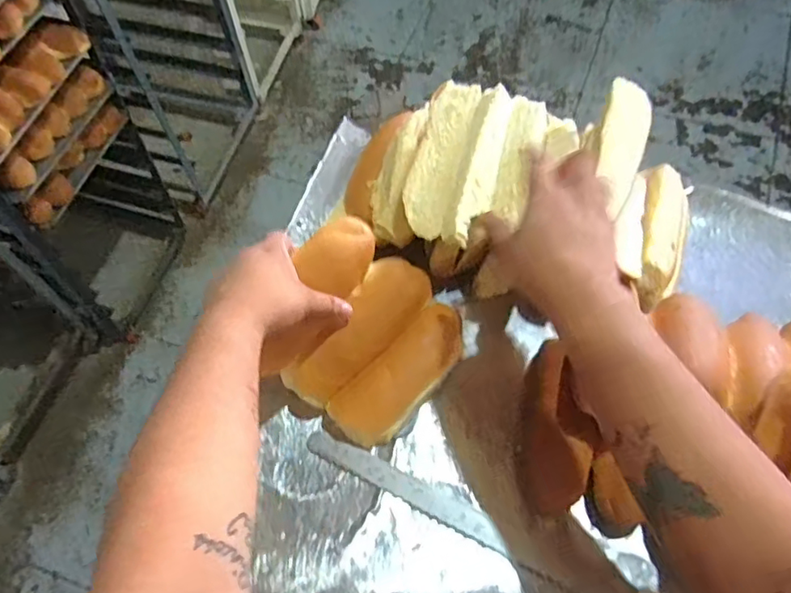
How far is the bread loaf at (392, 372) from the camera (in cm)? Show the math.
Endpoints: (341, 435), (461, 317)
True span: about 15.1 cm
Span in the image = sqrt((461 - 341)^2 + (435 - 317)^2) = 168 px
Focal length: about 580 px
Distance from the camera = focal length * true span / span in the image = 580 * 15.1 / 168 = 52.1 cm
